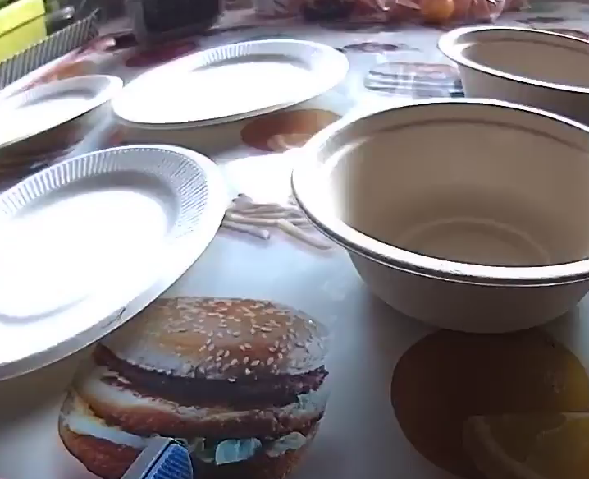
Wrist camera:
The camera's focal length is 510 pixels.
The spot at pixel column 79, row 339 is at a depth of 17 centimetres.
The depth of the spot at pixel column 581, row 386 is 14 centimetres.
The picture puts the spot at pixel column 486, row 108 at a depth of 21 centimetres.
The camera depth at the spot at pixel column 486, row 71 is 23 centimetres.
The real-world distance between the spot at pixel column 390, row 412 and the spot at pixel column 581, row 386 is approximately 6 centimetres.
The spot at pixel column 75, row 315 is at a depth of 19 centimetres.
Straight-line distance, the spot at pixel column 79, row 339 to the spot at pixel column 486, row 108: 19 centimetres.
